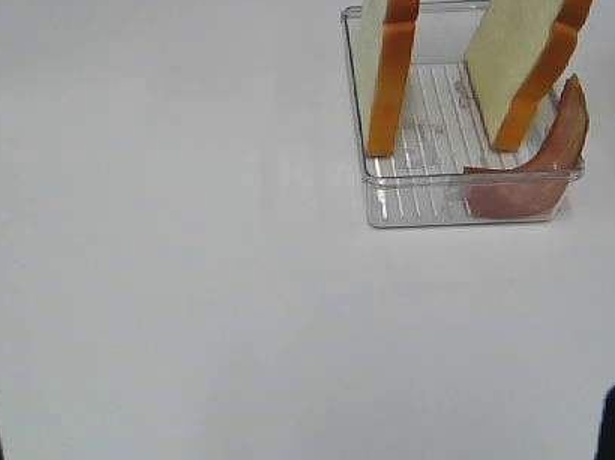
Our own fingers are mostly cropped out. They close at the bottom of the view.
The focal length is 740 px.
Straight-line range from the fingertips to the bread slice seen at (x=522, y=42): 17.1 in.
